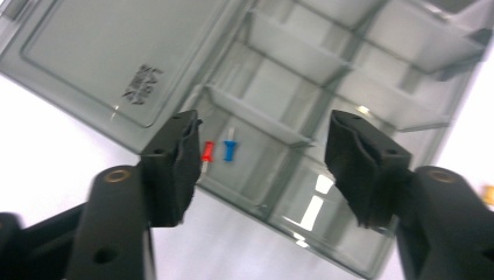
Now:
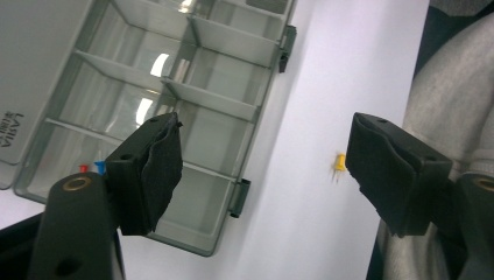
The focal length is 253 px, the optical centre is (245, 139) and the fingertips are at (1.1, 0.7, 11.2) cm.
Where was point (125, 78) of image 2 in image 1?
[270, 51]
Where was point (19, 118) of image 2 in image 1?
[157, 74]
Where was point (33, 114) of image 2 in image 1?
[173, 73]
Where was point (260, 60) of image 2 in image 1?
[424, 61]
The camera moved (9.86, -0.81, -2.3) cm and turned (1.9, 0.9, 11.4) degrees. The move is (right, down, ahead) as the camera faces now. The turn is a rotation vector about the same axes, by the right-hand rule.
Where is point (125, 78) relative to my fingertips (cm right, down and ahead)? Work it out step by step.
In image 1: (270, 51)
Lens distortion: small
Corrected for the turn = (270, 51) rotated by (-1.9, -0.9, -11.4) degrees = (249, 58)
Disparity in x = 249 - 125 = 124 px
Pixels from centre = 249 - 245 = 4 px
Depth = (focal length * move right - pixels from centre * move ahead) / disparity = (253 * 9.86 - 4 * (-2.3)) / 124 = (2494.58 - (-9.2)) / 124 = 2503.78 / 124 = 20.2 cm
Right of the camera = (x - centre x) * depth / focal length = (125 - 245) * 20.2 / 253 = -9.6 cm
Down from the camera = (y - centre y) * depth / focal length = (78 - 139) * 20.2 / 253 = -4.9 cm
From the fingertips = (right, down, depth) - fingertips = (-9.6, -4.9, 20.2) - (1.1, 0.7, 11.2) = (-10.7, -5.6, 9.0) cm
Between the fingers? no
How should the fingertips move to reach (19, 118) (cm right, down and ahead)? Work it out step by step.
In image 1: (157, 74)
Lens distortion: small
Corrected for the turn = (157, 74) rotated by (-1.9, -0.9, -11.4) degrees = (143, 101)
Disparity in x = 143 - 19 = 124 px
Pixels from centre = 143 - 245 = -102 px
Depth = (focal length * move right - pixels from centre * move ahead) / disparity = (253 * 9.86 - (-102) * (-2.3)) / 124 = (2494.58 - 234.6) / 124 = 2259.98 / 124 = 18.2 cm
Right of the camera: about -16.5 cm
Down from the camera: about -1.5 cm
From the fingertips = (right, down, depth) - fingertips = (-16.5, -1.5, 18.2) - (1.1, 0.7, 11.2) = (-17.6, -2.2, 7.0) cm
Between the fingers? no
